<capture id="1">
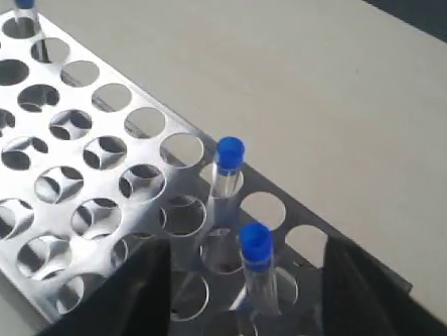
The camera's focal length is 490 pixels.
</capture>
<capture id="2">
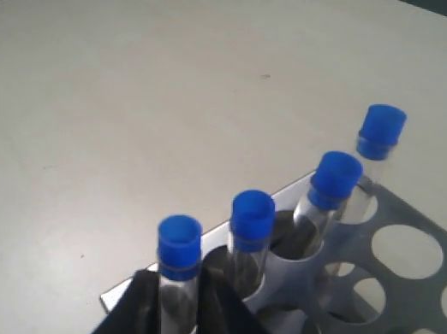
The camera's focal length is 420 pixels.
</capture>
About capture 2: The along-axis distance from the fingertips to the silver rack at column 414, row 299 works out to 0.7 cm.
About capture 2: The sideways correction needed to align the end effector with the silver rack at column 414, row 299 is 7.1 cm to the right.
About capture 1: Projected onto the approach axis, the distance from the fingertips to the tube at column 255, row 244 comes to 5.5 cm.
